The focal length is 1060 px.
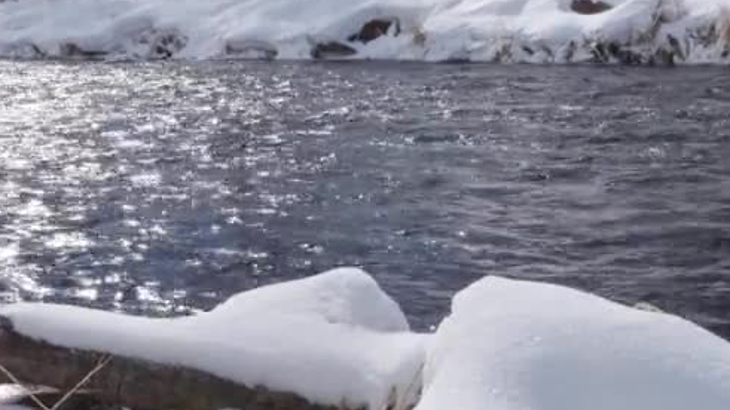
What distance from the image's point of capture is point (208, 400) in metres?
3.68

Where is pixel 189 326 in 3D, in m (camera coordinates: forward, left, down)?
(3.88, 0.64, 0.44)

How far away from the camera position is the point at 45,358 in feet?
12.8

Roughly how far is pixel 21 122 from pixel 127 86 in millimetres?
4370

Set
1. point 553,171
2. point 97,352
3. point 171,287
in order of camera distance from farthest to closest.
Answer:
point 553,171 → point 171,287 → point 97,352

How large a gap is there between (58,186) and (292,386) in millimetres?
7196

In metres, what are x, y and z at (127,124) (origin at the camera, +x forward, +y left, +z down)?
(13.96, 3.13, -1.07)

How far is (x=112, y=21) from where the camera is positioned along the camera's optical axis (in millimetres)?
26786

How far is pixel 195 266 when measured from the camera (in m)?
7.58

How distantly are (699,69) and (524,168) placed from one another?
850 cm

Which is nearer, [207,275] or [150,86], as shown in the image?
[207,275]

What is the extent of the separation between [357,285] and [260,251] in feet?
12.8

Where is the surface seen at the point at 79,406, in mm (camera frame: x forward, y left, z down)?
(3924, 1053, 743)

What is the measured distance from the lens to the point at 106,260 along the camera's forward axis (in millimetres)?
7777

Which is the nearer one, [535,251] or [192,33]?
[535,251]

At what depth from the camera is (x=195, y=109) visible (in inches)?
594

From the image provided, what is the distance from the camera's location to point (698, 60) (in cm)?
1865

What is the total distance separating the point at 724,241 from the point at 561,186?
84.4 inches

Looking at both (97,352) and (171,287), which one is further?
(171,287)

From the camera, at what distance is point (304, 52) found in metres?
23.1

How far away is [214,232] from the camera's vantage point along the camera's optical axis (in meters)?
8.52

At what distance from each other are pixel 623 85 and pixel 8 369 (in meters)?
13.3

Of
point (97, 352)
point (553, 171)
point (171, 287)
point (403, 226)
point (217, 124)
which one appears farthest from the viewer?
point (217, 124)
